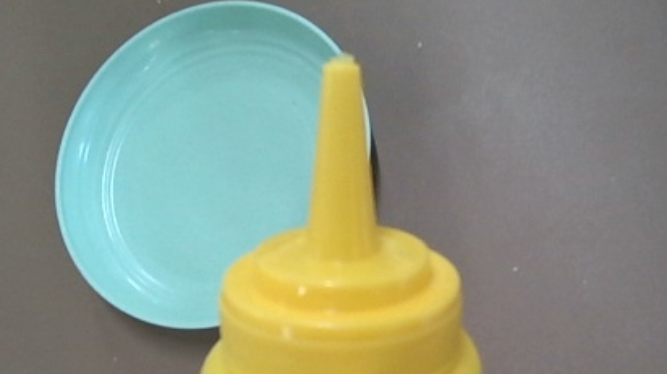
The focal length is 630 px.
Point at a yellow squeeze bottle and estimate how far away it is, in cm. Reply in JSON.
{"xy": [342, 371], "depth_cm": 9.4}
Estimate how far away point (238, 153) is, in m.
0.378
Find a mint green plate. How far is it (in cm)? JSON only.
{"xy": [188, 149], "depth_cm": 38.4}
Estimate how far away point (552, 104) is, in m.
0.352
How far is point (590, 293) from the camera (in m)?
0.330
